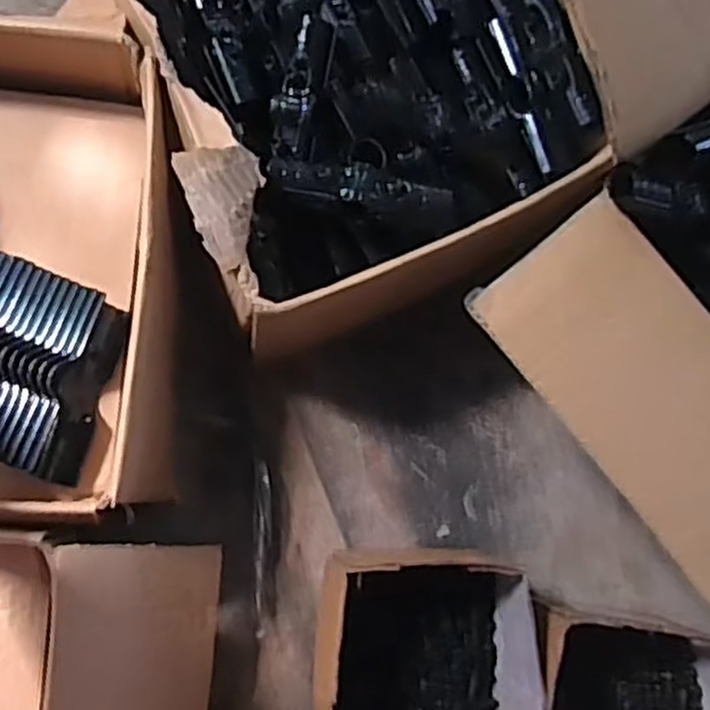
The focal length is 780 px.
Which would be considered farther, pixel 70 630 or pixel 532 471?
pixel 532 471

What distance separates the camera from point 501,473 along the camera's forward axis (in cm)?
66.7

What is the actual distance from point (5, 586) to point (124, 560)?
89mm

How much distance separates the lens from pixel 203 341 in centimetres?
62.0

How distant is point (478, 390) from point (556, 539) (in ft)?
0.459

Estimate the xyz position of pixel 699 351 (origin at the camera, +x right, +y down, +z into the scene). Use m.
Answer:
(0.227, -0.001, 0.553)

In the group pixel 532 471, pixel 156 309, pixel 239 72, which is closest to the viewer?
pixel 156 309

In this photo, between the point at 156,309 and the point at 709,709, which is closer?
the point at 156,309

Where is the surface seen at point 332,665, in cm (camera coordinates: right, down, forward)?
(-1.7, 21.3, 52.3)

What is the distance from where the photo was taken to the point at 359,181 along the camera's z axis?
22.01 inches

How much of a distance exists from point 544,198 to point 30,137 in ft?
1.208

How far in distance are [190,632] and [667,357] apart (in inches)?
14.74

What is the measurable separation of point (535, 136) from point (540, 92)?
3.2 cm

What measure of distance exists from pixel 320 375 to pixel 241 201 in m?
0.196

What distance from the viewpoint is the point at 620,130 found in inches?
21.78

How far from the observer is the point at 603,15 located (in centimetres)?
52.4

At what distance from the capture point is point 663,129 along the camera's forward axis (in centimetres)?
57.4

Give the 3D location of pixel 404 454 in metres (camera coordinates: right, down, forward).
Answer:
(0.039, 0.085, 0.655)

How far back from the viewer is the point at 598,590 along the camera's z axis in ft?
2.197

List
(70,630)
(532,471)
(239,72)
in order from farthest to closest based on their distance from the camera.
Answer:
1. (532,471)
2. (239,72)
3. (70,630)

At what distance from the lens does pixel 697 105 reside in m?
0.591

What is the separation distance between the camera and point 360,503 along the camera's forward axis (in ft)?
2.096
